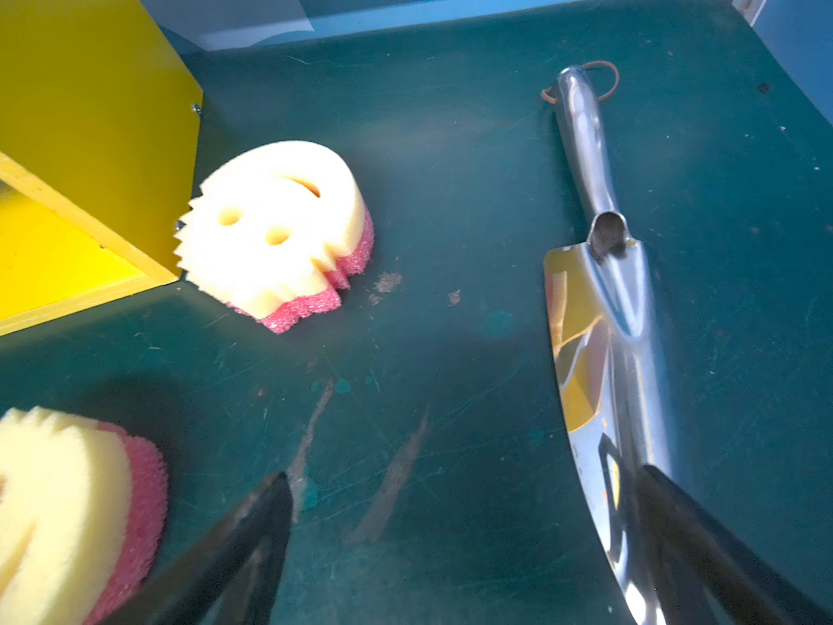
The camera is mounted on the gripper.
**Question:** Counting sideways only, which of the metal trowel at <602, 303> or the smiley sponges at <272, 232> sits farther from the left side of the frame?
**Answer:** the metal trowel

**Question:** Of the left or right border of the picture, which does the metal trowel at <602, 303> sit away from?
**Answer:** left

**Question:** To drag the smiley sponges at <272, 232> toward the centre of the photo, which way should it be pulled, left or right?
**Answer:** right

